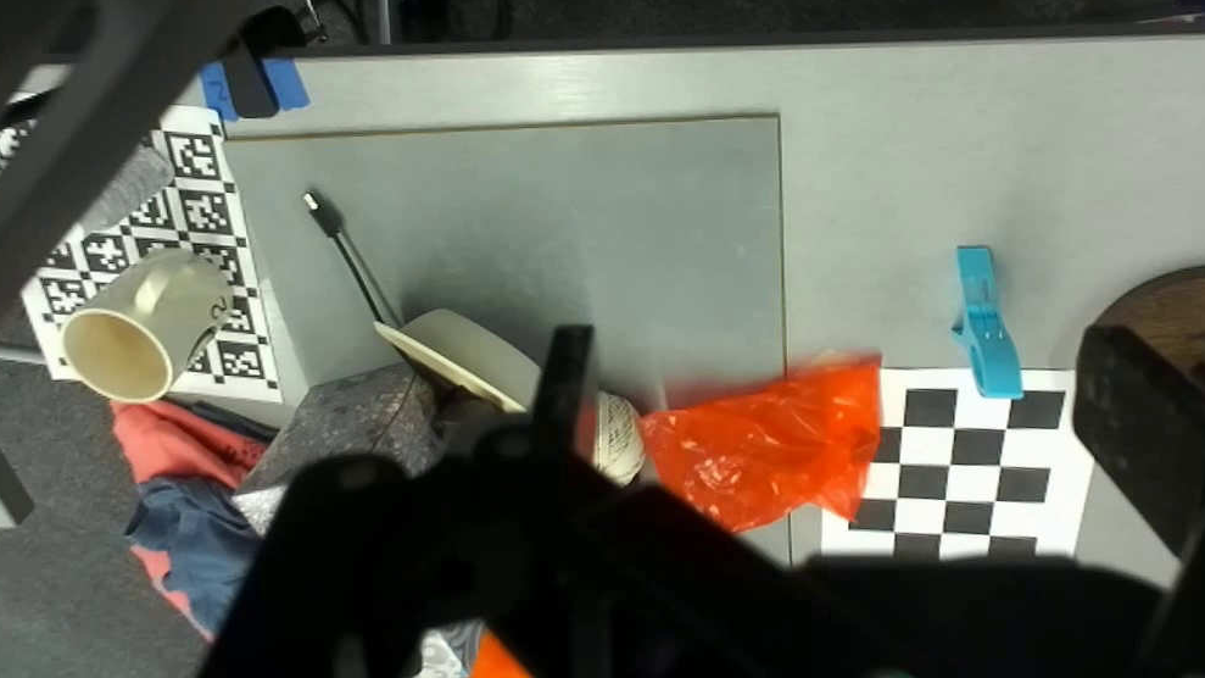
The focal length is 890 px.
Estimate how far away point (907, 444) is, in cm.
74.0
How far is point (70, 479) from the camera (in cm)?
188.5
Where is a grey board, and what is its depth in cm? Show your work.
Location: (603, 224)
Endpoints: (272, 281), (780, 260)
Size in pixels = √((780 − 272)² + (281 − 260)²) = 508 px
Actual size ≈ 41.9 cm
Depth = focal length × actual size ÷ size in pixels = 890 × 41.9 ÷ 508 = 73.4 cm
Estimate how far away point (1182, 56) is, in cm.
56.5
